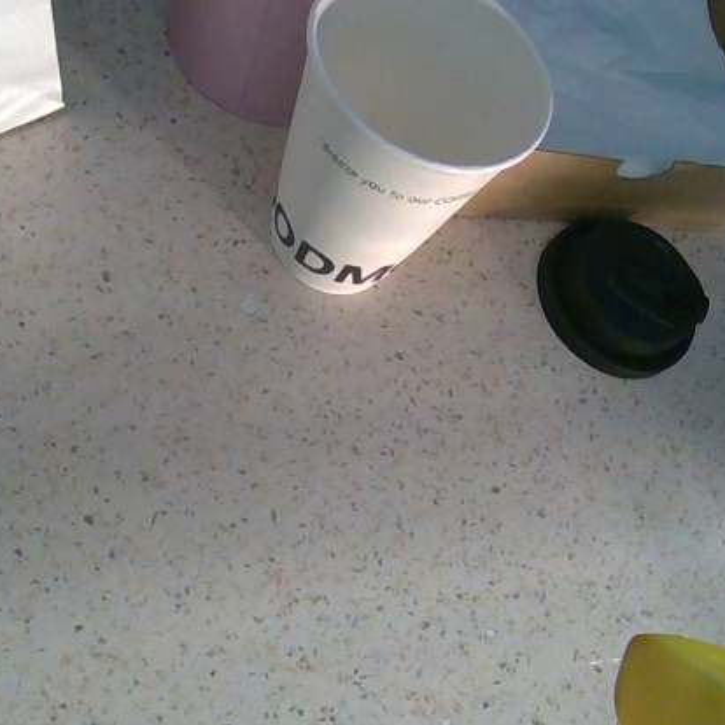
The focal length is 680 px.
- the brown tray at (636, 184) target offset from the jaw tips: 0.175 metres right, 0.024 metres up, 0.285 metres forward
- L/R of the pink cup at (233, 63) w.r.t. gripper: Left
- gripper advance to level with the pink cup at (233, 63): 0.284 metres
- the pink cup at (233, 63) vertical offset from gripper line, gripper frame: 0.077 metres up
